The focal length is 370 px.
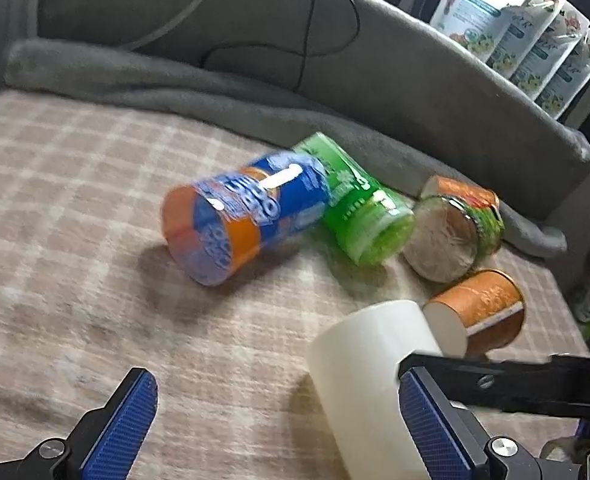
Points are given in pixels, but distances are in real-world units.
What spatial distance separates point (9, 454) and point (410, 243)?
0.34 m

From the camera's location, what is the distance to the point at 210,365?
19.5 cm

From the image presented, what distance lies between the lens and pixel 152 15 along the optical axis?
33.4cm

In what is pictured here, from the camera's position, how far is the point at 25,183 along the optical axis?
0.744 feet

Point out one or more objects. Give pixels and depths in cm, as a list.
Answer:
- grey bolster (287, 71): 39.0 cm
- orange cup (480, 309): 24.3 cm
- green can (360, 216): 28.1 cm

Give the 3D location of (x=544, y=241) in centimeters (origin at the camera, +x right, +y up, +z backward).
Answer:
(39.0, 0.6, -48.7)

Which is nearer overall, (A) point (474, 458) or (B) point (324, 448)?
(A) point (474, 458)

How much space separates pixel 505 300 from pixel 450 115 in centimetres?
27.0

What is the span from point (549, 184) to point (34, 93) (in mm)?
720

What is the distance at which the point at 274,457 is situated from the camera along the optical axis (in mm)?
170

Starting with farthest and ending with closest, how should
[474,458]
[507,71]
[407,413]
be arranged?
[507,71], [407,413], [474,458]

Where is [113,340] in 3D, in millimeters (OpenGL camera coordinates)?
(-99, -53, -180)

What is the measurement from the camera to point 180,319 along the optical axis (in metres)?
0.21

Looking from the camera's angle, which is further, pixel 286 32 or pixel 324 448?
pixel 286 32

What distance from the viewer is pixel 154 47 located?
361 millimetres

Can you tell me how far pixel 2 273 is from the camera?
172mm

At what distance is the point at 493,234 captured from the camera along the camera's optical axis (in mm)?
323

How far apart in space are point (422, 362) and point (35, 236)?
9.29 inches
